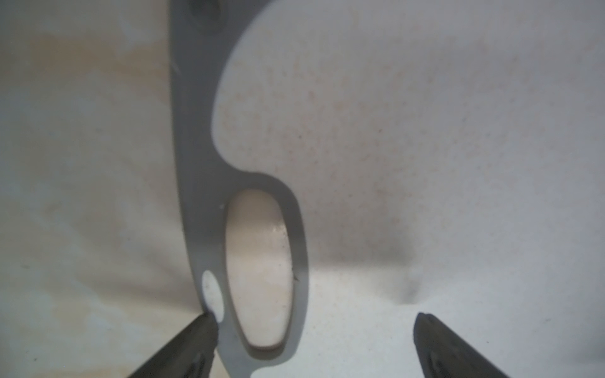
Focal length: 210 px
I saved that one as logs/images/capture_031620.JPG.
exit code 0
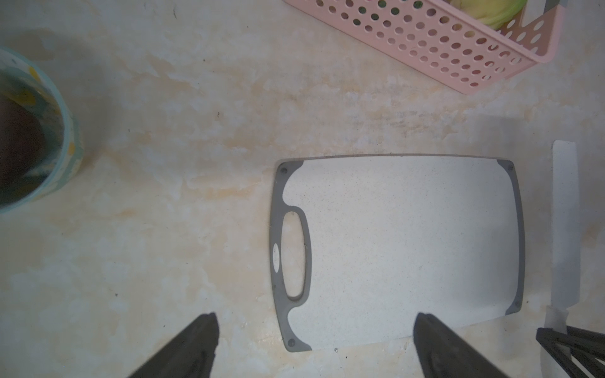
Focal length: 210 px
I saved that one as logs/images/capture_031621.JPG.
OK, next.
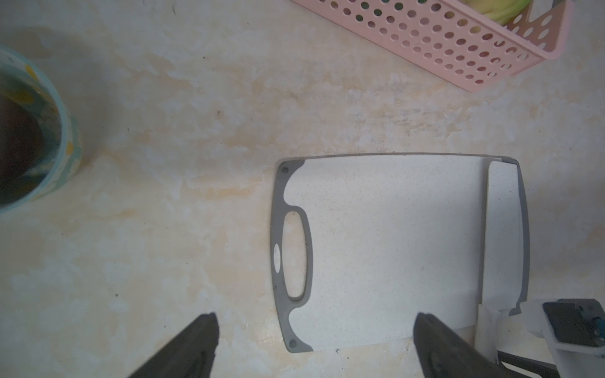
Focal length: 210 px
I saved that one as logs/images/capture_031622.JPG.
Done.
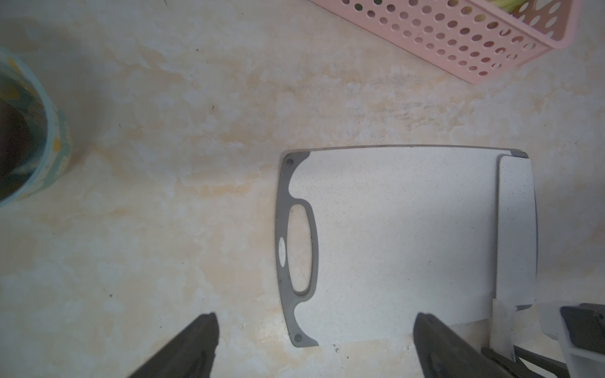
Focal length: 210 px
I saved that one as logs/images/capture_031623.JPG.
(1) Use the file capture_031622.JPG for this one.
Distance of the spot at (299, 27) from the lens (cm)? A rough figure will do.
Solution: The spot at (299, 27) sits about 24 centimetres away.
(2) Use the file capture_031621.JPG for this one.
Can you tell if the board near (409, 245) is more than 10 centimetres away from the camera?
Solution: yes
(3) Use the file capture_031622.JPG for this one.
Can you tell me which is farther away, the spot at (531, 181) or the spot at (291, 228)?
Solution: The spot at (531, 181) is farther.
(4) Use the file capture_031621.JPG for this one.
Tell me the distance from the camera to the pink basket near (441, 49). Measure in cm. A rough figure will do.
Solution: Somewhere near 23 centimetres.
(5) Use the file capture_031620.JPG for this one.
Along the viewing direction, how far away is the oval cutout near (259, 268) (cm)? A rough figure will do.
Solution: About 8 centimetres.
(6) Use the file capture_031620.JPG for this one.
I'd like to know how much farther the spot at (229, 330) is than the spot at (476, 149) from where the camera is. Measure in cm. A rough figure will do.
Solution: 3 centimetres, approximately.
